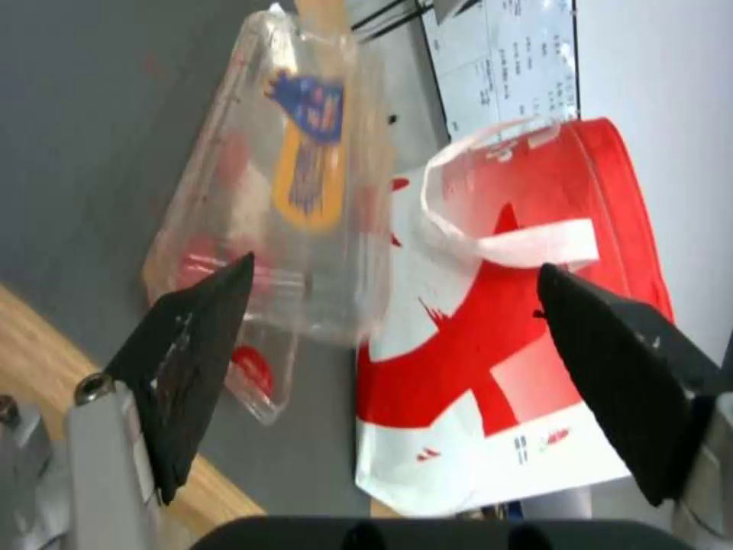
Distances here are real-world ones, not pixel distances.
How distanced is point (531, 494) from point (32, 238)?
1.488 ft

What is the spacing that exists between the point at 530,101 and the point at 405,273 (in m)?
2.829

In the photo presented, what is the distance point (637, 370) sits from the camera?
0.084 meters

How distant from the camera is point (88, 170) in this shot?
167 mm

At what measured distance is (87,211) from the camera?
16.3 centimetres

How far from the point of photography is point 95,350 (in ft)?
0.512

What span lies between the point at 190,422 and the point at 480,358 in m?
0.272

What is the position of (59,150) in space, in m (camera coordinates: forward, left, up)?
(0.157, 0.129, 0.040)

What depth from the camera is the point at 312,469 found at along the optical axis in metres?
0.298

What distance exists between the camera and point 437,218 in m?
0.331

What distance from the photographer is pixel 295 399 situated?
0.964ft

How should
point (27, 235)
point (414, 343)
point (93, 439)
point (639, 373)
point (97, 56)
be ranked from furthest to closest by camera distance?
point (414, 343) > point (97, 56) > point (27, 235) > point (639, 373) > point (93, 439)

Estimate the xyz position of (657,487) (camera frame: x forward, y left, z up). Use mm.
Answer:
(79, -64, -35)

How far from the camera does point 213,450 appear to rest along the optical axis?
0.678 feet

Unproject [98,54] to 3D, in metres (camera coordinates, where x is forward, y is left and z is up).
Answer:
(0.182, 0.131, 0.082)

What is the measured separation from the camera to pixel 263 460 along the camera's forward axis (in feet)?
0.803

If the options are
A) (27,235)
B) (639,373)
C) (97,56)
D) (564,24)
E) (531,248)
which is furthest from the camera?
(564,24)

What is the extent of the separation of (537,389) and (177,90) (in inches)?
12.35

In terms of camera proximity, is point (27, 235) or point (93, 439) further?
point (27, 235)

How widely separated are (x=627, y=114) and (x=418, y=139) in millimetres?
1605

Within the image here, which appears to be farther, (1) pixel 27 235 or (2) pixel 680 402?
(1) pixel 27 235

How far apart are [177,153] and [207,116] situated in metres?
0.039
